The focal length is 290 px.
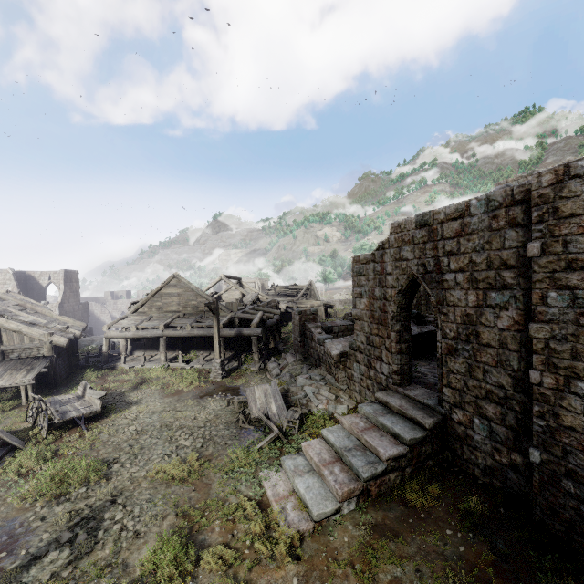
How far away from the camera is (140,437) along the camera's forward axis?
37.0 feet

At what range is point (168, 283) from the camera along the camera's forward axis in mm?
22828

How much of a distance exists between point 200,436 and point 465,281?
10.5 meters

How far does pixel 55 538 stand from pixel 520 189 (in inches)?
525

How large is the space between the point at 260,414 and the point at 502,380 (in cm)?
812

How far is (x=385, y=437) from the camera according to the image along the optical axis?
28.3 ft

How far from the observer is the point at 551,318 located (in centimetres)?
573

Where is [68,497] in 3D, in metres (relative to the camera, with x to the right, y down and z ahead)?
(-6.27, 5.78, 8.20)

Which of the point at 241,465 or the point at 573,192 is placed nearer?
the point at 573,192

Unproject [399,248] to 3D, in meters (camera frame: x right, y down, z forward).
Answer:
(3.69, -1.49, 10.06)

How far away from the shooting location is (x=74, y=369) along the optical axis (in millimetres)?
20109

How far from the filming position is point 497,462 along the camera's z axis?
7.24 metres

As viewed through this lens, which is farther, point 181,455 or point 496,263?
point 181,455

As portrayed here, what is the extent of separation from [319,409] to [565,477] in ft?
27.8

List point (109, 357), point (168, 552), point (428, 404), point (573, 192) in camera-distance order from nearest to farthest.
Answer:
1. point (573, 192)
2. point (168, 552)
3. point (428, 404)
4. point (109, 357)

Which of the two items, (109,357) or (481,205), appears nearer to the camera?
(481,205)

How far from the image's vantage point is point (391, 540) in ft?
21.3

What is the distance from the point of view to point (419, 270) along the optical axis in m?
9.27

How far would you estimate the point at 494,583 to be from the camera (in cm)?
533

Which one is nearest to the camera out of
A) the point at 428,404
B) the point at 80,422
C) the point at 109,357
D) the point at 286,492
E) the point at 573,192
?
the point at 573,192

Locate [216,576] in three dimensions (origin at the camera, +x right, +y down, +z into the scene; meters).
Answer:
(-1.55, 5.85, 6.01)

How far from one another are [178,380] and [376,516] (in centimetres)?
1321

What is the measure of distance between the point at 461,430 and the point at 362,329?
5.05 meters
